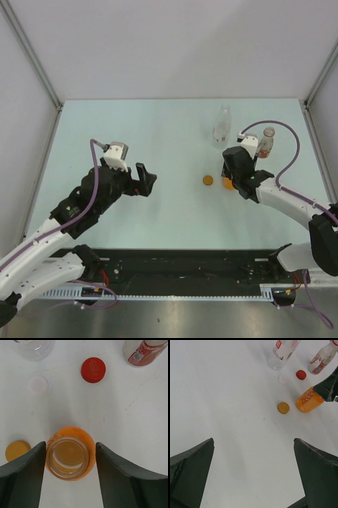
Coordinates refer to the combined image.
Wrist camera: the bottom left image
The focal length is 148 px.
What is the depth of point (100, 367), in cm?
23.6
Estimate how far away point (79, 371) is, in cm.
24.8
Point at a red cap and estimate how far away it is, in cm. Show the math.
Position in the image: (93, 369)
Edge pixels: (93, 357), (93, 383)
Span in pixels = 383 - 357 = 26 px
True span ≈ 4.1 cm
Depth = focal length * true span / span in pixels = 148 * 4.1 / 26 = 23.3 cm
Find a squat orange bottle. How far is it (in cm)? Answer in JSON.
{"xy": [69, 457], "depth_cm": 14.5}
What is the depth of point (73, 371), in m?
0.248
